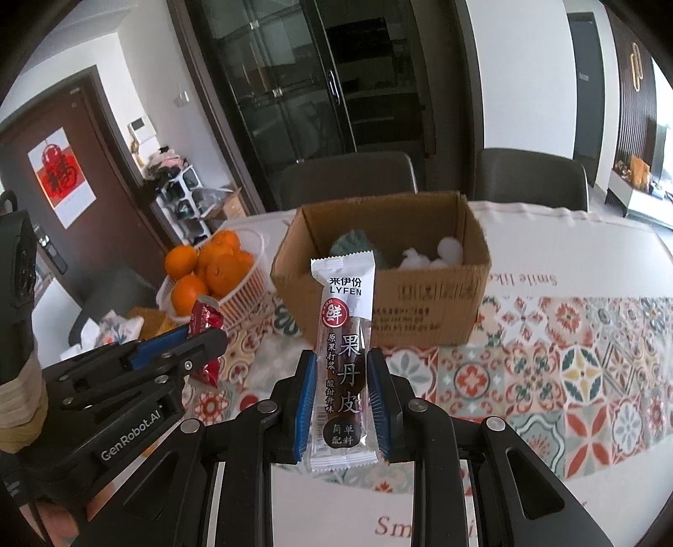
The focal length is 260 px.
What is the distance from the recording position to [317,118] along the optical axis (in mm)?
1259

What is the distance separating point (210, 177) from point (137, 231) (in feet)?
2.348

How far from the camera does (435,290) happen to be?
0.808ft

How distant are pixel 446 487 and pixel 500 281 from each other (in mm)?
417

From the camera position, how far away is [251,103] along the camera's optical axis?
1229mm

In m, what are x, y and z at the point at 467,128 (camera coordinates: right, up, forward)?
(0.744, 0.946, 1.175)

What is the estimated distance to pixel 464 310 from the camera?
263mm

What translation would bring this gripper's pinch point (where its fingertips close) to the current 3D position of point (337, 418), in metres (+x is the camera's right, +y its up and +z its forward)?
(-0.003, -0.022, -0.022)

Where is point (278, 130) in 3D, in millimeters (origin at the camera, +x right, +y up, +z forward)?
(-387, 987, 1361)

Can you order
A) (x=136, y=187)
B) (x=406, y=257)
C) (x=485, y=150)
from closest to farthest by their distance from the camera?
(x=406, y=257)
(x=485, y=150)
(x=136, y=187)

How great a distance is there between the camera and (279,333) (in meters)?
0.414

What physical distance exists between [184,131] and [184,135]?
1.44 inches

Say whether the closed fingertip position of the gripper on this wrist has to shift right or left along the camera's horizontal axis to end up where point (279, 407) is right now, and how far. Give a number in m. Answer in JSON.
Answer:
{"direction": "left", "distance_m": 0.021}

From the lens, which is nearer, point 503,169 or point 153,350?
point 153,350

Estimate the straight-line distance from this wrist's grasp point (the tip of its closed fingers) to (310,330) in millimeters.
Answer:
221

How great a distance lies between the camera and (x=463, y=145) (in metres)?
1.269

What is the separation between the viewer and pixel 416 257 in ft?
1.154

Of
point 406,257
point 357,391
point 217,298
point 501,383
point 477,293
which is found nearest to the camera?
point 357,391

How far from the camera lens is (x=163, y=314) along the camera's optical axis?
373 millimetres

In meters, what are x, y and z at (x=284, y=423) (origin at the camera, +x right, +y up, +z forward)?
(-0.017, -0.042, 0.072)

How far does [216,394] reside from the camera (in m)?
0.356

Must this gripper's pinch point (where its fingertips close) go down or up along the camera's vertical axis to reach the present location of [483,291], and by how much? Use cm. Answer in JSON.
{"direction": "up", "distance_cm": 3.5}

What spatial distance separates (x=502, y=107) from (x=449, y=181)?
67.2 centimetres

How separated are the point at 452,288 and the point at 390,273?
0.065 meters

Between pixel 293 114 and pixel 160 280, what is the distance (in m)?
1.606

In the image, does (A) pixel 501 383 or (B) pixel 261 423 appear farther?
(A) pixel 501 383

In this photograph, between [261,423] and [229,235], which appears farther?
[229,235]
